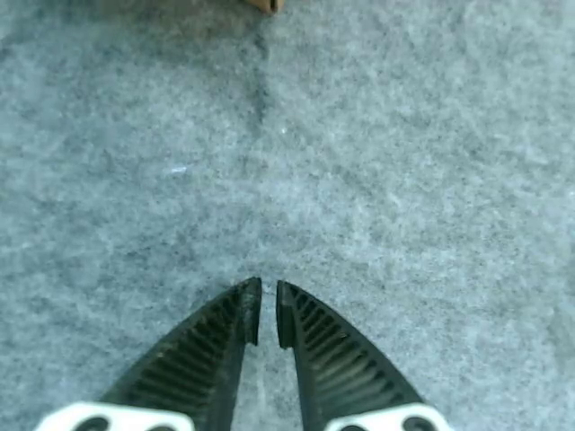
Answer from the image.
Input: 2 inches — is pixel (x=181, y=255) closer than that to the camera? (yes/no)
Output: No
Input: 3.5 inches — is pixel (x=386, y=118) closer than that to the camera? (yes/no)
Output: No
Input: 10 inches — is pixel (x=545, y=273) closer than that to the camera? (yes/no)
Output: Yes
Input: 9 inches — is pixel (x=84, y=65) closer than that to the camera? (yes/no)
Output: Yes
Input: 9 inches — is pixel (x=351, y=224) closer than that to the camera? (yes/no)
Output: Yes
Input: 10 inches — is pixel (x=398, y=351) closer than that to the camera? (yes/no)
Output: Yes
Input: Where along the depth axis is pixel (x=546, y=282), counting from the camera?
Output: About 5.6 inches
Input: How long would a straight line from pixel (x=84, y=65) to pixel (x=545, y=273) be?
Output: About 6.8 inches
